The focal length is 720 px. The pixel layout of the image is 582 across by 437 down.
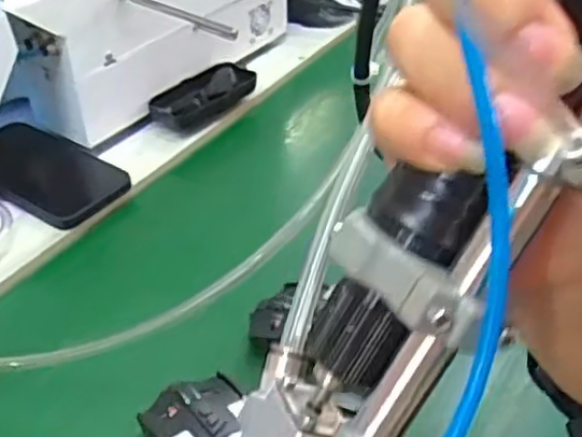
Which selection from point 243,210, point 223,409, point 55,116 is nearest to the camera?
point 223,409

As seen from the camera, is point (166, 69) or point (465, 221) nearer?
point (465, 221)

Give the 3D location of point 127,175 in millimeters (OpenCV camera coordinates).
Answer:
(-138, -36, 602)

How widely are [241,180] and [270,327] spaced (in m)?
0.39

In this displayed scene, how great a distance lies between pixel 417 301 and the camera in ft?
0.58

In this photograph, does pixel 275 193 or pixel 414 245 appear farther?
pixel 275 193

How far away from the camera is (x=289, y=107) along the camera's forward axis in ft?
2.68

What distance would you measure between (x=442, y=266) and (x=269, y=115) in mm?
637

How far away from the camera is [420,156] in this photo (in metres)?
0.18

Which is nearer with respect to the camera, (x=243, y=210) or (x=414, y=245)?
(x=414, y=245)

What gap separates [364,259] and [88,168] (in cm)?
49.5

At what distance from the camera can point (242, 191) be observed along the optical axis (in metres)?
0.84

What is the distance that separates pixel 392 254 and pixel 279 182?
2.274 ft

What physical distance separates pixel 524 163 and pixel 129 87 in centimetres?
51.9

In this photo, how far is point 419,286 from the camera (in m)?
0.18

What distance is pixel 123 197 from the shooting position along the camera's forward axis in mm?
599

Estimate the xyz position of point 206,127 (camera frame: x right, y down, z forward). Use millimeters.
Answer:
(-81, -86, 679)

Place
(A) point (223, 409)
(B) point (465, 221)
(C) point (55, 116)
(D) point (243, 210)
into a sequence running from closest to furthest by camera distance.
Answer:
(B) point (465, 221)
(A) point (223, 409)
(C) point (55, 116)
(D) point (243, 210)

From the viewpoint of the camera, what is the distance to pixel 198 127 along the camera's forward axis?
2.213 ft

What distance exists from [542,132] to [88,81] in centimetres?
50.0

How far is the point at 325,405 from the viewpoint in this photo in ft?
0.72

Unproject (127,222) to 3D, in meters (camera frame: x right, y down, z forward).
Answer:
(-0.141, 0.003, 0.615)

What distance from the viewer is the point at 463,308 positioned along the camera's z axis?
6.85 inches
